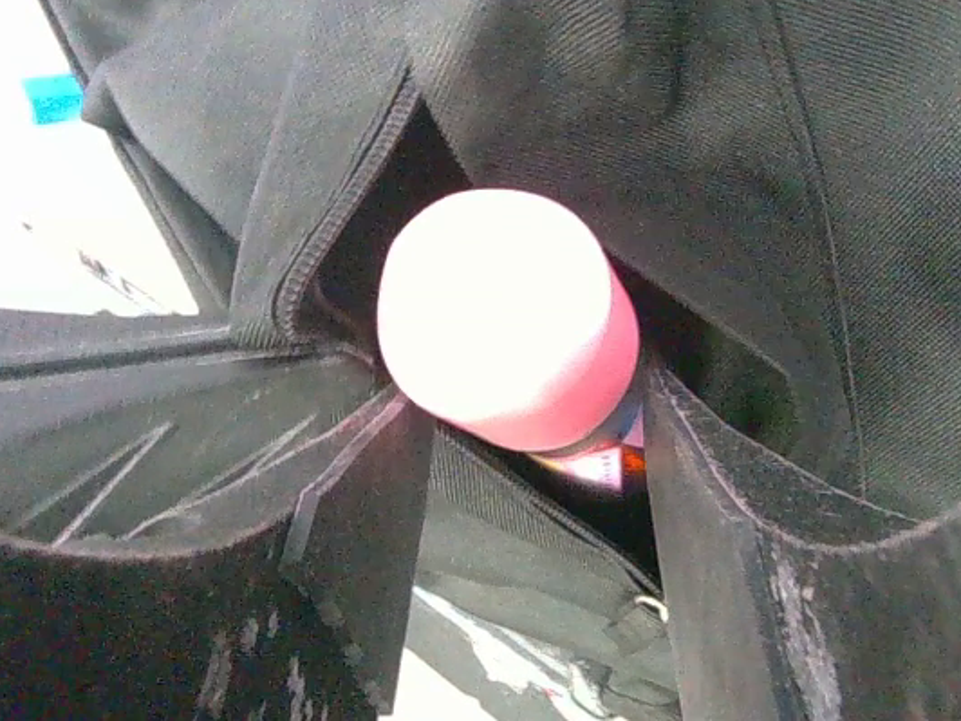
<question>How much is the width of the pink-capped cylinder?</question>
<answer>4.7 centimetres</answer>
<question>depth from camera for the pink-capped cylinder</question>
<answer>10.6 centimetres</answer>
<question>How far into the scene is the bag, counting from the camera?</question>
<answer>12.7 centimetres</answer>
